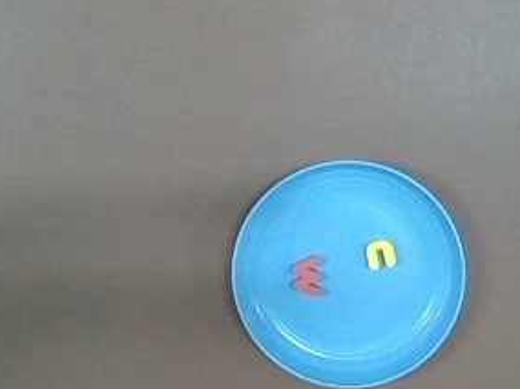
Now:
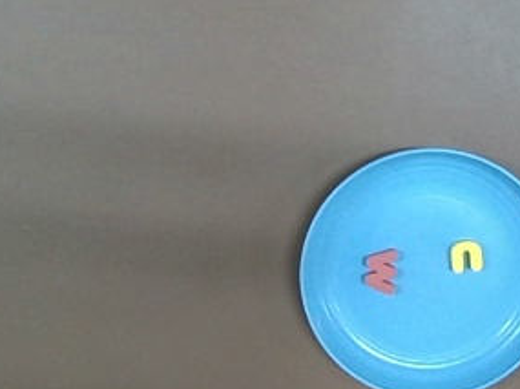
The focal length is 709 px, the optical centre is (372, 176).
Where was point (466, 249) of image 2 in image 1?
[379, 247]
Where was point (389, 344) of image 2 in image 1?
[323, 341]
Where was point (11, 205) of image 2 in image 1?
out of view
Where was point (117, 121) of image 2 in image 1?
[60, 171]
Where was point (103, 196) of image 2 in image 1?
[55, 238]
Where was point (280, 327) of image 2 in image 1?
[225, 338]
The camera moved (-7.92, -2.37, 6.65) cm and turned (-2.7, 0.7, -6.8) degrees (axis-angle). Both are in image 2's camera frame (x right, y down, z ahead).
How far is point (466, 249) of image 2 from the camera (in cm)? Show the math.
Match in image 1: (379, 247)
Lens distortion: small
Without the rotation = (379, 247) rotated by (2.7, -0.7, 6.8) degrees = (364, 213)
Shift in x = 364 - 466 = -102 px
Pixels from centre = 364 - 372 = -8 px
Depth = (focal length * move right - pixels from centre * move ahead) / shift = (709 * (-7.92) - (-8) * 6.65) / (-102) = (-5615.28 - (-53.2)) / (-102) = -5562.08 / (-102) = 54.5 cm
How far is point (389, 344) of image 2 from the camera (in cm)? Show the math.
Match in image 1: (323, 341)
Lens distortion: small
Without the rotation = (323, 341) rotated by (2.7, -0.7, 6.8) degrees = (298, 299)
Shift in x = 298 - 389 = -91 px
Pixels from centre = 298 - 372 = -74 px
Depth = (focal length * move right - pixels from centre * move ahead) / shift = (709 * (-7.92) - (-74) * 6.65) / (-91) = (-5615.28 - (-492.1)) / (-91) = -5123.18 / (-91) = 56.3 cm
